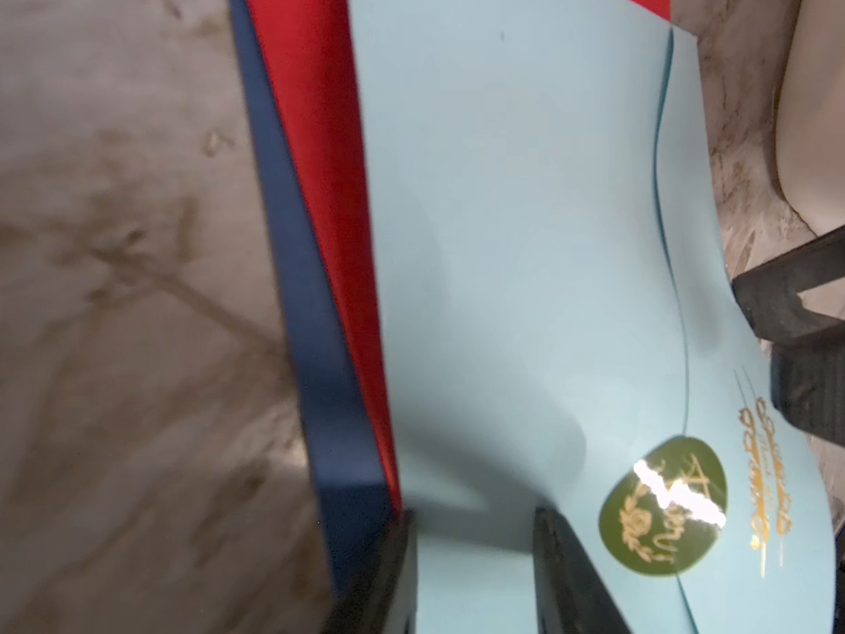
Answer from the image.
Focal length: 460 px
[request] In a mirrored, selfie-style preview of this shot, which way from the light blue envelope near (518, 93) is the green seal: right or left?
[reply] Left.
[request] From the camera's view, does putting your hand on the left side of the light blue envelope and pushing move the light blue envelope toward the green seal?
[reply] Yes.
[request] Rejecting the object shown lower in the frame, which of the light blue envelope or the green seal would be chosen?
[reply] The light blue envelope.
